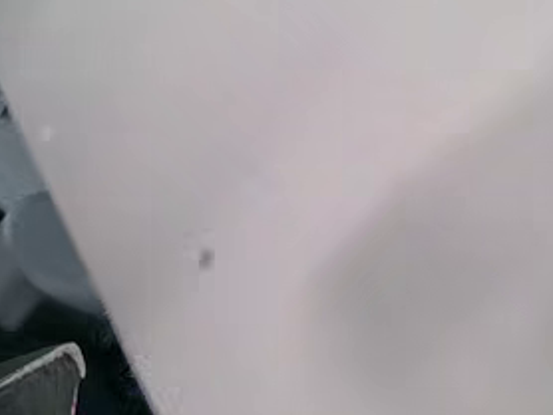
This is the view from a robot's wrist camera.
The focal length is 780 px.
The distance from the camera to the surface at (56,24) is 264 millimeters.
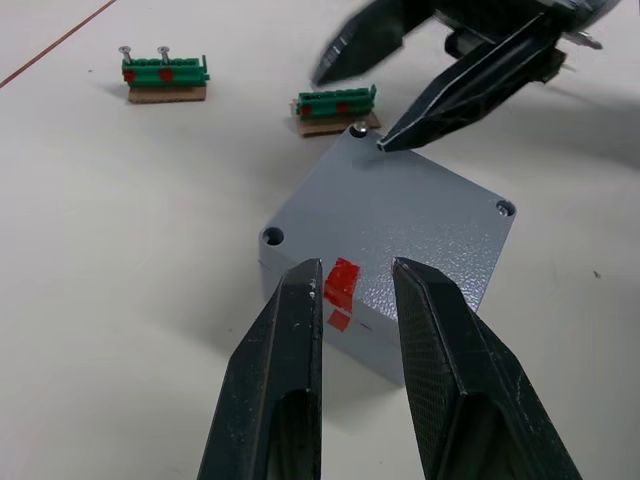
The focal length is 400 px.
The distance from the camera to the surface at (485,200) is 156 millimeters.
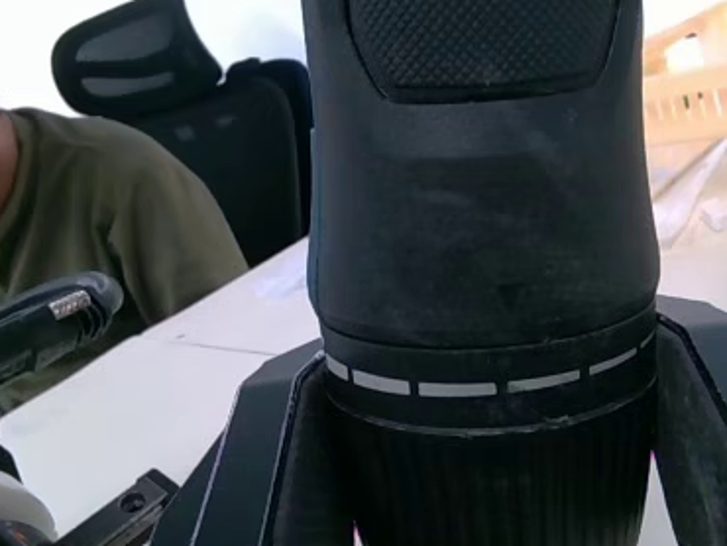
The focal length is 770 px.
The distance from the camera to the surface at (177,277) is 937 millimeters.
